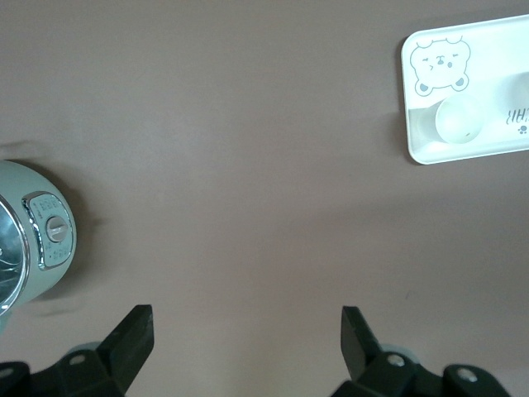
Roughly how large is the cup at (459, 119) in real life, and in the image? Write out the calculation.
Physical size ≈ 8.7 cm
Opposite edges: (457, 94), (461, 143)
Size in the image = √((461 − 457)² + (143 − 94)²) = 49 px
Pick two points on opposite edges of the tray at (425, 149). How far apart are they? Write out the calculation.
Physical size ≈ 22.3 cm
Opposite edges: (463, 24), (474, 157)
Size in the image = √((474 − 463)² + (157 − 24)²) = 133 px
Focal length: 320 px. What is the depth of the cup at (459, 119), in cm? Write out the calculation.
Distance = focal length × physical size / size in the image = 320 × 8.7 / 49 = 56.8 cm
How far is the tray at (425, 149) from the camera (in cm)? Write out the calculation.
Distance = focal length × physical size / size in the image = 320 × 22.3 / 133 = 53.7 cm
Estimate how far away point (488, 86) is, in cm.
54.8
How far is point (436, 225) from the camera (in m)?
0.588
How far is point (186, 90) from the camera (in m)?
0.547
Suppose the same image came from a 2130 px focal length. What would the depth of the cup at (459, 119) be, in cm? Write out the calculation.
Distance = focal length × physical size / size in the image = 2130 × 8.7 / 49 = 378.2 cm
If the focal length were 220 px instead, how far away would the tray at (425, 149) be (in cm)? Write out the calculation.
Distance = focal length × physical size / size in the image = 220 × 22.3 / 133 = 36.9 cm
